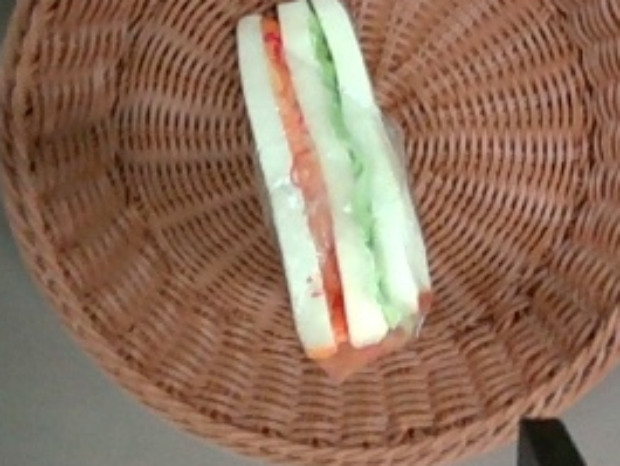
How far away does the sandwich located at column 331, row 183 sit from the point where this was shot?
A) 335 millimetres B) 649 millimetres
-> A) 335 millimetres
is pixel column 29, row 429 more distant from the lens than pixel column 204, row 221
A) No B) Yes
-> B) Yes
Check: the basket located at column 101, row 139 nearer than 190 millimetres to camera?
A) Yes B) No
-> B) No
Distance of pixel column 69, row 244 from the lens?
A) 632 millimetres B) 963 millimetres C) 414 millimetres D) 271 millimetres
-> C) 414 millimetres
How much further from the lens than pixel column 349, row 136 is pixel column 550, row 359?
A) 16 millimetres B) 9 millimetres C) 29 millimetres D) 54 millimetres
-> D) 54 millimetres
